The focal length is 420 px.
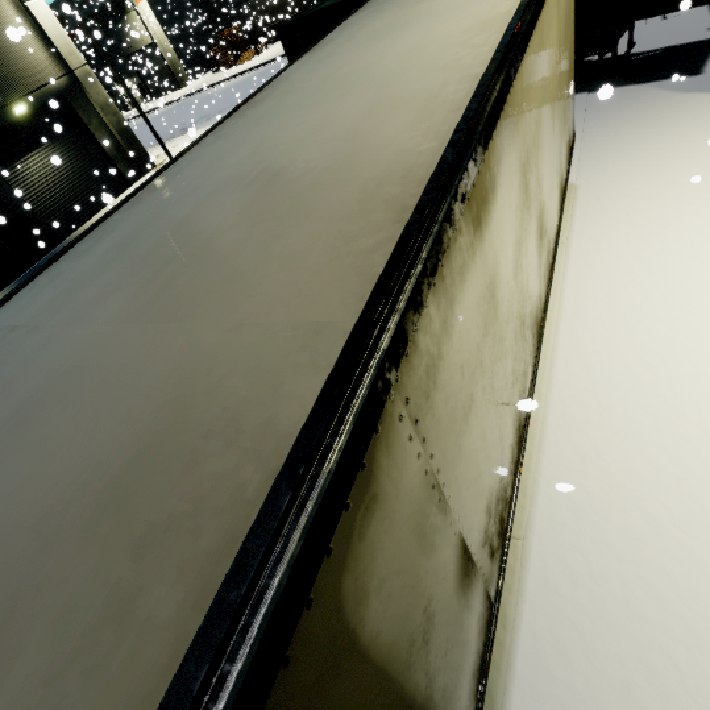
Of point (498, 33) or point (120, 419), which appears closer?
point (120, 419)

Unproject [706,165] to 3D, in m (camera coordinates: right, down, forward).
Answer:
(5.77, -3.09, 7.09)

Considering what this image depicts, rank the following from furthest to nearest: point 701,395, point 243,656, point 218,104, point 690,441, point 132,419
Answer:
1. point 218,104
2. point 701,395
3. point 690,441
4. point 132,419
5. point 243,656

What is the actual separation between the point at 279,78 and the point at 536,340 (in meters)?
3.87

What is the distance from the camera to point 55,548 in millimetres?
1022

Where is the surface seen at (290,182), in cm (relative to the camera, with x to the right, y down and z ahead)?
(-34, -90, 226)

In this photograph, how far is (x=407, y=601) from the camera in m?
1.48

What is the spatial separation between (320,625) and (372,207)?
1.44 metres

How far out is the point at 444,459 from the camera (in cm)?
179

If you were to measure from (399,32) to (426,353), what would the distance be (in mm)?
3785

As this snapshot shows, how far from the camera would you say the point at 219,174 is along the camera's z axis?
2.88 metres

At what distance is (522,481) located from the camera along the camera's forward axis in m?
4.46

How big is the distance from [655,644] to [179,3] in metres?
62.9

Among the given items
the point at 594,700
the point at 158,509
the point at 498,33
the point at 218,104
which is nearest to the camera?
the point at 158,509

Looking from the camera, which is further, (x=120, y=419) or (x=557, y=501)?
(x=557, y=501)

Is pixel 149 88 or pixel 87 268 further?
pixel 149 88

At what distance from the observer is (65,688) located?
761mm

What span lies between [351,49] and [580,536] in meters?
5.21

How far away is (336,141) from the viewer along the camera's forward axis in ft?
8.04

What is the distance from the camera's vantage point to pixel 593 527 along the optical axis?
3945 mm

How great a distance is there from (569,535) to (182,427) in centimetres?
409

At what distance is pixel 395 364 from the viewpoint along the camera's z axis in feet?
4.24

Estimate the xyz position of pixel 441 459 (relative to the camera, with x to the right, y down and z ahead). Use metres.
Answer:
(0.37, 0.44, 1.76)
